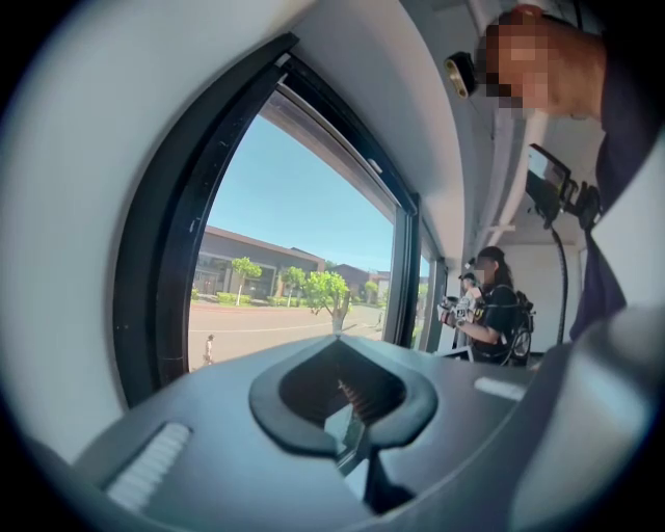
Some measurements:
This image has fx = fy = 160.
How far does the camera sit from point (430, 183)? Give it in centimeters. 67.5 cm
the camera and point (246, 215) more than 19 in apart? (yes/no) No
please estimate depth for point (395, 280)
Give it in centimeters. 72.2 cm
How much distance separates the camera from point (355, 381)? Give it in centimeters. 8.2 cm
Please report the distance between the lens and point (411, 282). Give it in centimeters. 69.4 cm
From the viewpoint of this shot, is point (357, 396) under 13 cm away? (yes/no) Yes
